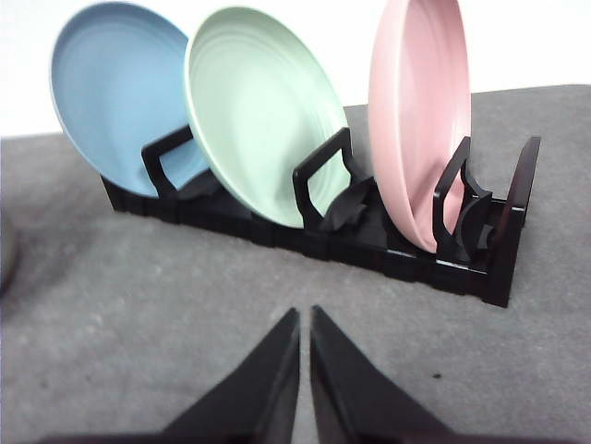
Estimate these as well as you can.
**Question:** Is the spot at [405, 354] or the spot at [235, 252] the nearer one?
**Answer:** the spot at [405, 354]

**Question:** Is the pink plate @ [416, 110] or the spot at [138, 426] the nearer one?
**Answer:** the spot at [138, 426]

**Question:** Is the spot at [526, 55] or the green plate @ [259, 110] the nearer one?
**Answer:** the green plate @ [259, 110]

**Question:** Is the spot at [21, 155] or the spot at [451, 289] the nearer one?
**Answer:** the spot at [451, 289]

